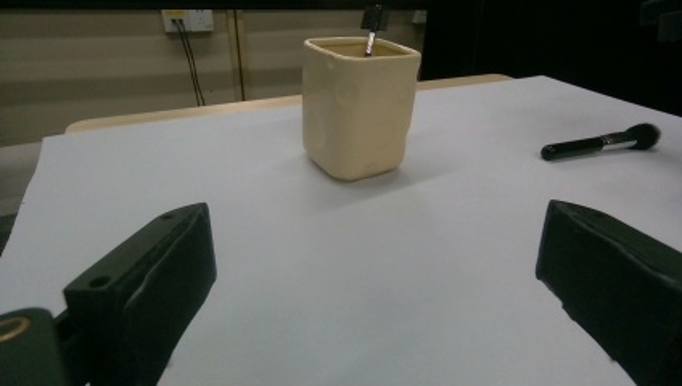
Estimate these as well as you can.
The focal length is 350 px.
Compute the depth of pixel <316, 176> in camera coordinates. Measure in m. Reply in plain English.
Pixel <316, 176> lies at roughly 0.323 m from the camera.
Is it the case that pixel <319, 32> lies farther from the camera than pixel <533, 322>? Return a boolean.
true
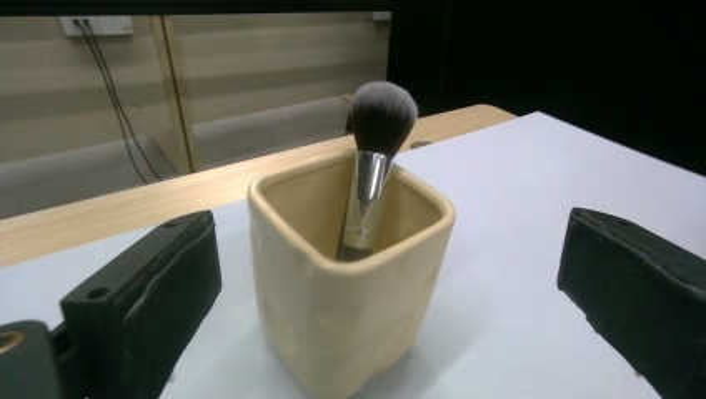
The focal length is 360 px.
Compute the depth of pixel <129, 286> in camera coordinates. Measure in m. Reply in plain English.
Pixel <129, 286> lies at roughly 0.060 m from the camera.
Is it the case that pixel <198, 22> lies farther from the camera than pixel <203, 137>? Return a boolean.
false
